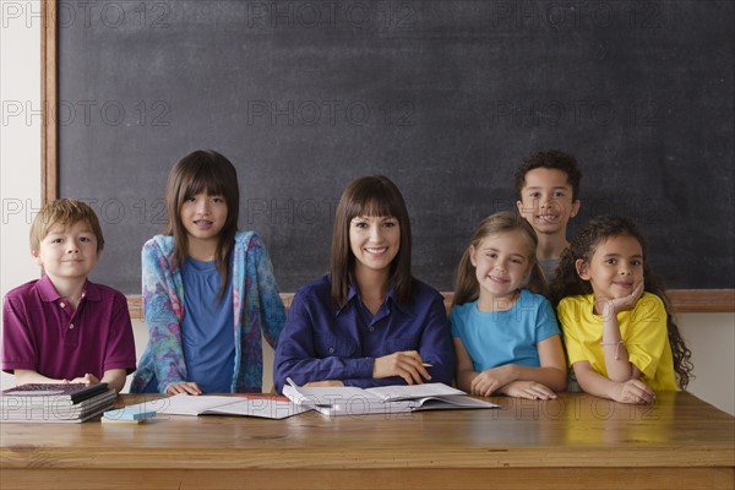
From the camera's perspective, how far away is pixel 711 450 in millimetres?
1537

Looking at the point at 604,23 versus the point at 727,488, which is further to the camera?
the point at 604,23

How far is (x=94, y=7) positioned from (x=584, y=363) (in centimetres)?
214

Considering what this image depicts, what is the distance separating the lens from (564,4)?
3.10 m

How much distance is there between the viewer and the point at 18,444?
1564 mm

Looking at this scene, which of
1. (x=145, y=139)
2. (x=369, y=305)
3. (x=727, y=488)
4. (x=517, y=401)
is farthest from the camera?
(x=145, y=139)

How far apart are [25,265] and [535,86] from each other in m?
1.99

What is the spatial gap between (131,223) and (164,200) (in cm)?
15

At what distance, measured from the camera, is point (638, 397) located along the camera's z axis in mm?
2012

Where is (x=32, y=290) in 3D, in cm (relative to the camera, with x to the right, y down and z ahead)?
(-95, 13, 239)

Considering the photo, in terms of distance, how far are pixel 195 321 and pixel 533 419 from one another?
4.08 feet

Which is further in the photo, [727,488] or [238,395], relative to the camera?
[238,395]

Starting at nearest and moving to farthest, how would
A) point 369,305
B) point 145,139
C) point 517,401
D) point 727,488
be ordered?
point 727,488 < point 517,401 < point 369,305 < point 145,139

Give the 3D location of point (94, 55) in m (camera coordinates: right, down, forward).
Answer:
(-0.99, -0.69, 3.08)

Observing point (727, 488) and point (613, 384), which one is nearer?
point (727, 488)

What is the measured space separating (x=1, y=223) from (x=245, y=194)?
91cm

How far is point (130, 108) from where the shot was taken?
3.08 metres

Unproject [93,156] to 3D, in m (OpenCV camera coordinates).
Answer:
(-1.00, -0.32, 3.08)

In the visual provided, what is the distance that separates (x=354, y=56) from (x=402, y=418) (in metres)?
1.65

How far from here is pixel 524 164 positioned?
2982 millimetres

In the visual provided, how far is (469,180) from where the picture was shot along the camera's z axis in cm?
310

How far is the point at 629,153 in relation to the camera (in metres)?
3.09

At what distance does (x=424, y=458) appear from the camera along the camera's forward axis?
1516 millimetres
